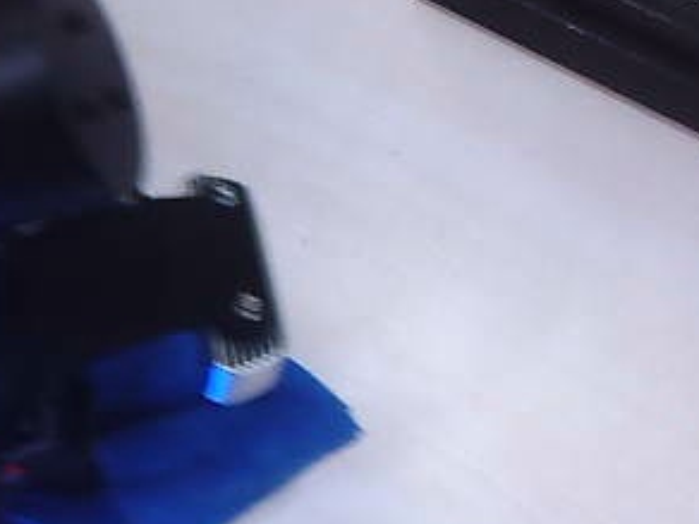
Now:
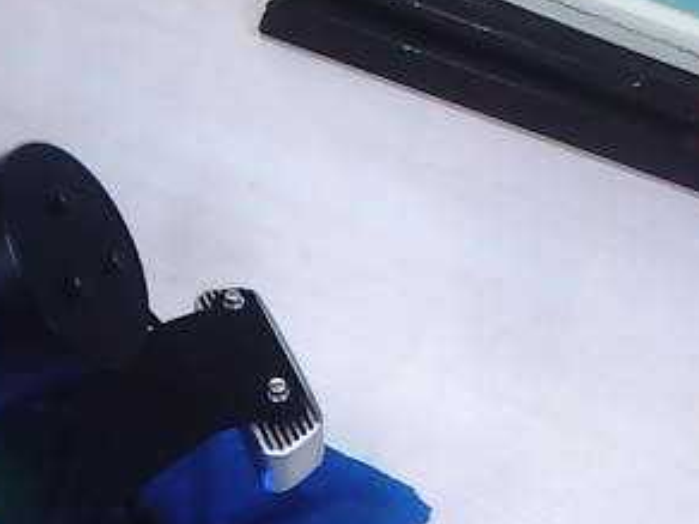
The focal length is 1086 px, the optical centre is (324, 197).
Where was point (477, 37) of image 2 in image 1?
[647, 23]
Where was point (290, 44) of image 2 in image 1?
[448, 10]
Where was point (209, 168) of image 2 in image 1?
[351, 130]
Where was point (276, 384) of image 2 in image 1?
moved
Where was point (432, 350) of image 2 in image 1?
[559, 345]
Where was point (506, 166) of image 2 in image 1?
[656, 162]
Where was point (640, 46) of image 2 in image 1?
out of view
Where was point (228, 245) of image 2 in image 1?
[363, 211]
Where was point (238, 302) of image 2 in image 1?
moved
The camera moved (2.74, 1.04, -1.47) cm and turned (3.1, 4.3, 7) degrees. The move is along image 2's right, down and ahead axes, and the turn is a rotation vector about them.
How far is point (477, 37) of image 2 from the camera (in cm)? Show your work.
Match in image 1: (647, 23)
Lens distortion: small
Without the rotation = (647, 23) rotated by (-3.1, -4.3, -7) degrees = (539, 53)
Parallax in x = 539 − 477 = 62 px
Pixels from centre = 539 − 324 = 215 px
Depth = (focal length × move right − pixels from centre × move ahead) ÷ parallax = (1086 × 2.74 − 215 × (-1.47)) ÷ 62 = (2975.64 − (-316.05)) ÷ 62 = 3291.69 ÷ 62 = 53.1 cm
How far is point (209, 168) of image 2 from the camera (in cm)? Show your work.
Match in image 1: (351, 130)
Lens distortion: small
Without the rotation = (351, 130) rotated by (-3.1, -4.3, -7) degrees = (265, 191)
Parallax in x = 265 − 209 = 56 px
Pixels from centre = 265 − 324 = -59 px
Depth = (focal length × move right − pixels from centre × move ahead) ÷ parallax = (1086 × 2.74 − (-59) × (-1.47)) ÷ 56 = (2975.64 − 86.73) ÷ 56 = 2888.91 ÷ 56 = 51.6 cm
